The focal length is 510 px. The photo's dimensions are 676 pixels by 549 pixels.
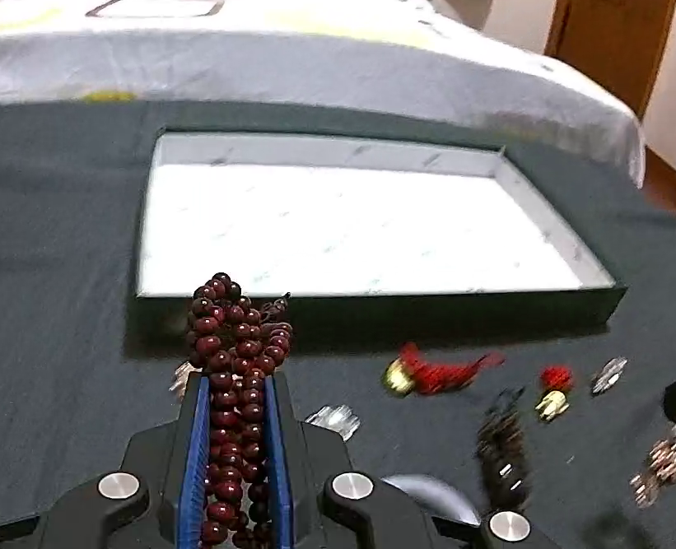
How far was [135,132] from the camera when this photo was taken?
0.48 metres

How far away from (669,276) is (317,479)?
1.595 feet

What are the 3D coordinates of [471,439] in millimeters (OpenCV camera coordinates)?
(72, 84, 249)

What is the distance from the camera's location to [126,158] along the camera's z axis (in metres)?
0.41

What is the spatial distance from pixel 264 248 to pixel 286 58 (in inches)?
14.44

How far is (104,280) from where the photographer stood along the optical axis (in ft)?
0.93

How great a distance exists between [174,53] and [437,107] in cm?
35.4

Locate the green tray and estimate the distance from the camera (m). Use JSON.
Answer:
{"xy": [368, 304], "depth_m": 0.268}

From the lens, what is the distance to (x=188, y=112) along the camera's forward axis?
547mm

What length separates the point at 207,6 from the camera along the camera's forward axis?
72.6 centimetres

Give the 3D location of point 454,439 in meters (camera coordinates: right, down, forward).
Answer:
(0.062, 0.084, 0.247)

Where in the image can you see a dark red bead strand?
(235,357)

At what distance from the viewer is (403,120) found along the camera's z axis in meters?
0.63

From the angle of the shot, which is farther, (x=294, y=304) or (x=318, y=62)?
(x=318, y=62)

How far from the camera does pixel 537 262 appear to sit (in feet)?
1.28

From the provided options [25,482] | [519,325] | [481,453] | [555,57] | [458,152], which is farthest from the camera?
[555,57]

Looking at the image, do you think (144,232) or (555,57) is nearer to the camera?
(144,232)

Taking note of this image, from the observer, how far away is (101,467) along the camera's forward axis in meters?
0.19

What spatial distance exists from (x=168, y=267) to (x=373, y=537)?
26.4 cm
